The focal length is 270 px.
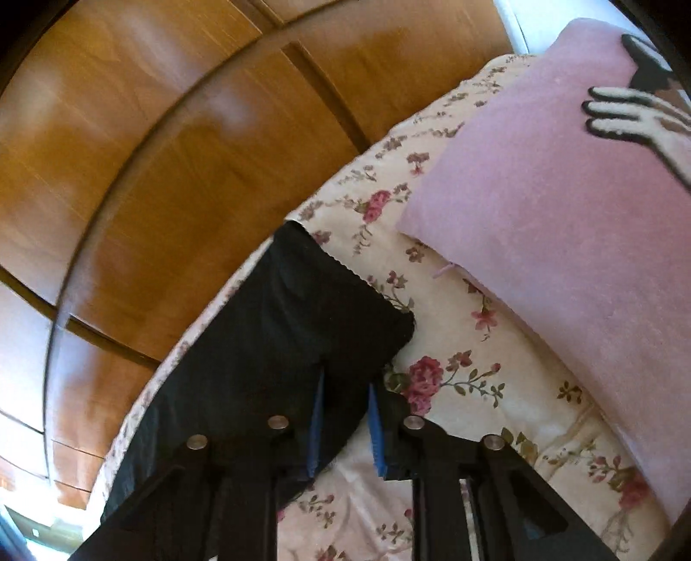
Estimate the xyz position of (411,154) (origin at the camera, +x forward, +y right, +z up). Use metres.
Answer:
(0.182, 0.054, 0.114)

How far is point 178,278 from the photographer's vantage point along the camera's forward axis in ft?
0.742

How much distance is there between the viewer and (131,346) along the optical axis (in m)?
0.234

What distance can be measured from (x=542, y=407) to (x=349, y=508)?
3.51 inches

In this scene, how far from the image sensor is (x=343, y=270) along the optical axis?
0.145 meters

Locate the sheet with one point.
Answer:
(454, 409)

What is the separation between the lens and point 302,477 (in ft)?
0.217

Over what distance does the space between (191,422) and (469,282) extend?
8.24 inches

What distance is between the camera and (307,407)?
0.304ft

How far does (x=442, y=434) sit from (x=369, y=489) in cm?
4.7

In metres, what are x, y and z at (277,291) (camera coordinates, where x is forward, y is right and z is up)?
(0.168, -0.042, 0.005)

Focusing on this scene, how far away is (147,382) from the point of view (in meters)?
0.267

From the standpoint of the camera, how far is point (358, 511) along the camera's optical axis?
3.38 inches

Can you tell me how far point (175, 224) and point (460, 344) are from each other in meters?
0.238

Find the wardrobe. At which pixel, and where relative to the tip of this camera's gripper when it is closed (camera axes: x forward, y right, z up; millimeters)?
(172, 151), offset (32, -143, 159)

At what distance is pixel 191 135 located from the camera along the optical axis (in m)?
0.162

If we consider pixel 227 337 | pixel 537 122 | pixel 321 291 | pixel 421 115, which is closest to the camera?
pixel 537 122

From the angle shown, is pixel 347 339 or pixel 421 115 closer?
pixel 347 339

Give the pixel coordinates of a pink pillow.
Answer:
(561, 215)

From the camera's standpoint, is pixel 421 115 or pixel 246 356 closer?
pixel 246 356

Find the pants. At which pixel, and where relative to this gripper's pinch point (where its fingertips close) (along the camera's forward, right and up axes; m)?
(281, 311), offset (0.030, -0.039, 0.028)
